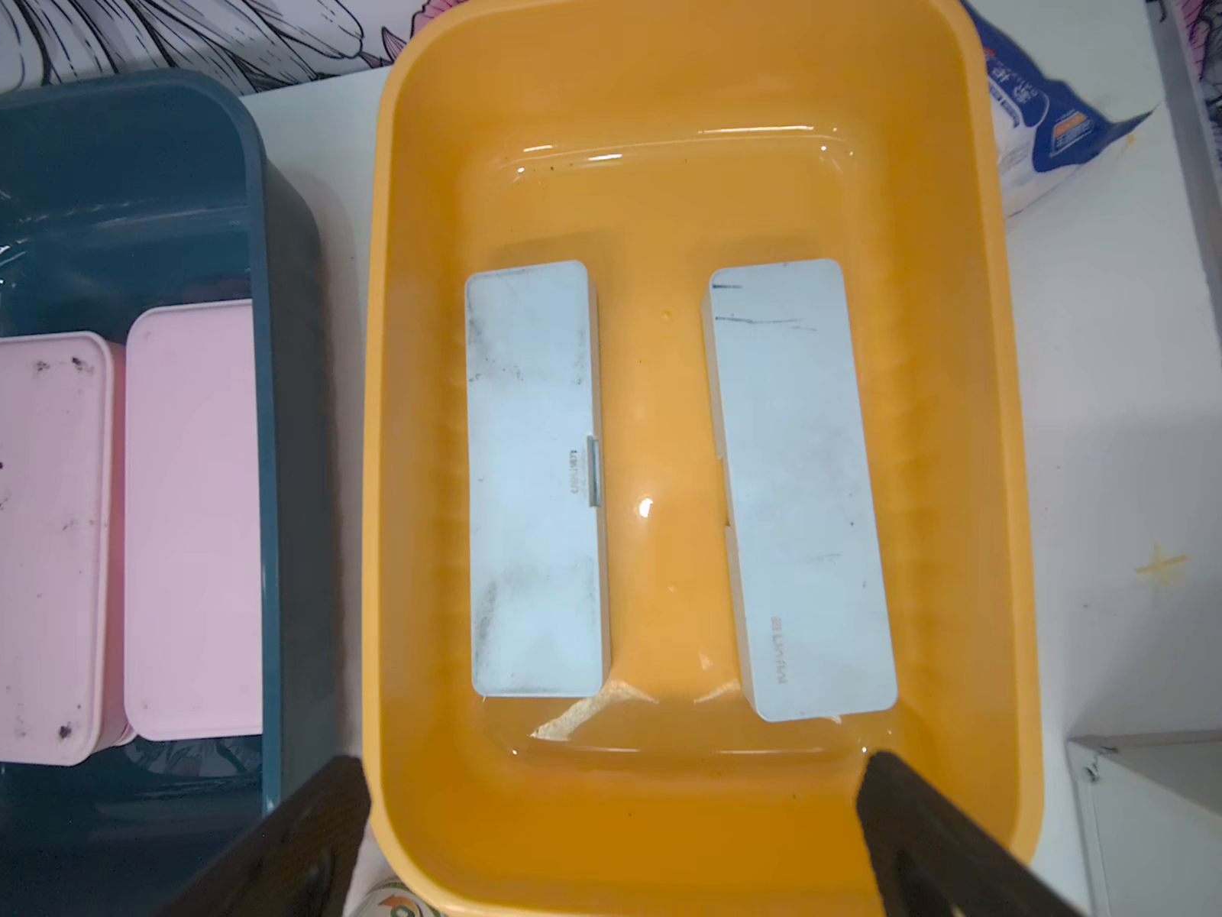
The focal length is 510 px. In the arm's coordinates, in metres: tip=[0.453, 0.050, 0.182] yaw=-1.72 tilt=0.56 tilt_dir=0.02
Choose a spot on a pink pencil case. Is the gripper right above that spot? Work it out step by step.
Pink pencil case: at (35, 692)
Where the gripper would land: (646, 617)
Error right in the image ≈ -0.310 m
Error up in the image ≈ -0.038 m
Image right, in the arm's axes = (cos(yaw), sin(yaw)) = (cos(-1.72), sin(-1.72)) = (-0.149, -0.989)
Image up, in the arm's axes = (-sin(yaw), cos(yaw)) = (0.989, -0.149)
Move = error right * image right + error up * image up = -0.310 * (-0.149, -0.989) + (-0.038) * (0.989, -0.149) = (0.009, 0.312) m
Target = tip + move = (0.453, 0.050) + (0.009, 0.312) = (0.462, 0.362) m
Distance to move = sqrt(0.009^2 + 0.312^2) = 0.312 m
Lined up (within 0.02 m)? 0.312 >= 0.02, so no
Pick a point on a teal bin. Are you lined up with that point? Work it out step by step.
Teal bin: at (96, 202)
Where the gripper would land: (646, 617)
Error right in the image ≈ -0.319 m
Error up in the image ≈ 0.215 m
Image right, in the arm's axes = (cos(yaw), sin(yaw)) = (cos(-1.72), sin(-1.72)) = (-0.149, -0.989)
Image up, in the arm's axes = (-sin(yaw), cos(yaw)) = (0.989, -0.149)
Move = error right * image right + error up * image up = -0.319 * (-0.149, -0.989) + 0.215 * (0.989, -0.149) = (0.260, 0.283) m
Target = tip + move = (0.453, 0.050) + (0.260, 0.283) = (0.713, 0.333) m
Distance to move = sqrt(0.260^2 + 0.283^2) = 0.384 m
Lined up (within 0.02 m)? 0.384 >= 0.02, so no
